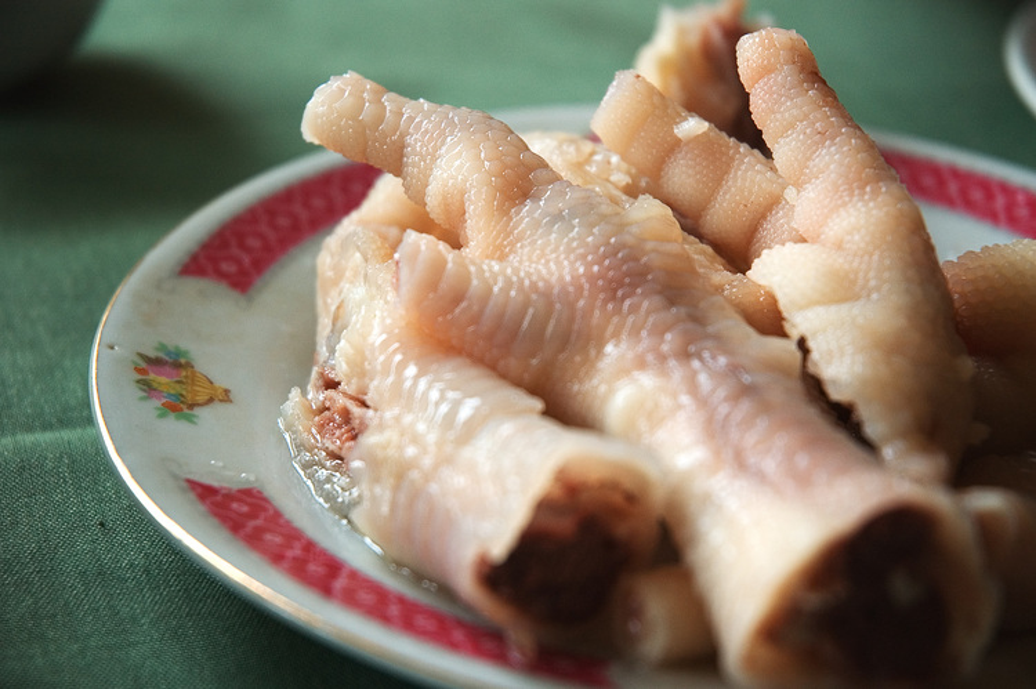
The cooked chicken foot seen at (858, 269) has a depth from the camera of 0.22 m.
